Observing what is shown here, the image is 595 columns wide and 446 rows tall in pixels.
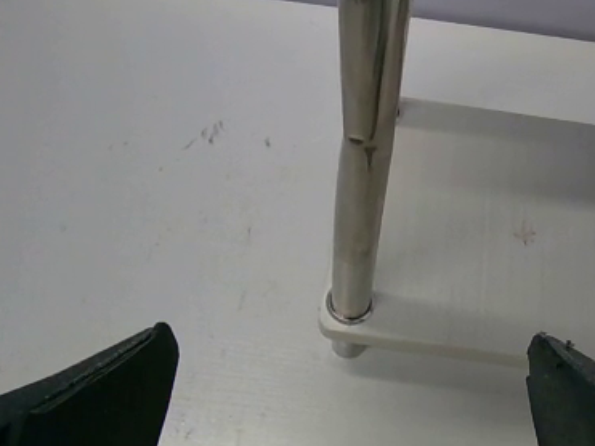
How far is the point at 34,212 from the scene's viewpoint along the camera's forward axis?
51.8 centimetres

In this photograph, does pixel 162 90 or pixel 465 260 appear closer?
pixel 465 260

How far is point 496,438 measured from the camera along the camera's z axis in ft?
1.33

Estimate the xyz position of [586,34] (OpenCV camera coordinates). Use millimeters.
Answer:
(280, -184, 593)

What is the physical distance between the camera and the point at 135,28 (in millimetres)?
622

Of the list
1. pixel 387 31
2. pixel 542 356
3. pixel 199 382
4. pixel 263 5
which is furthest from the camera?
pixel 263 5

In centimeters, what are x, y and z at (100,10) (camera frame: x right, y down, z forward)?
(-18.4, -20.0, 63.6)

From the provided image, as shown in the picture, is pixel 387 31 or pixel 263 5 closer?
pixel 387 31

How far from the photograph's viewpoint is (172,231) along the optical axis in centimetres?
50.2

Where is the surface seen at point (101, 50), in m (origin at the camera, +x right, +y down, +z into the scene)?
(-0.175, -0.155, 0.608)

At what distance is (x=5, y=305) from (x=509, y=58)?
18.67 inches

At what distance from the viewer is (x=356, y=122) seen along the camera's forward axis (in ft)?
0.77

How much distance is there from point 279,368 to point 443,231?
0.15 metres

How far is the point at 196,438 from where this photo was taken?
0.42 m

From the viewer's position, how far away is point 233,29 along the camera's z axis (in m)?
0.62

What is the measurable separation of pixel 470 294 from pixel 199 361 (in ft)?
0.64

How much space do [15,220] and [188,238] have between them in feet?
0.44

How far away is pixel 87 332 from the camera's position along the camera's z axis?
46.2 centimetres

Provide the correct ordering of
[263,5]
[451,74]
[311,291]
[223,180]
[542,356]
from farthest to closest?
[263,5] > [451,74] > [223,180] > [311,291] > [542,356]

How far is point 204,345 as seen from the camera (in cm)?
45.2

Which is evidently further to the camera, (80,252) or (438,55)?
(438,55)

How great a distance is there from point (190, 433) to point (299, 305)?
0.12m

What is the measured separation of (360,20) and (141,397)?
12.9 cm
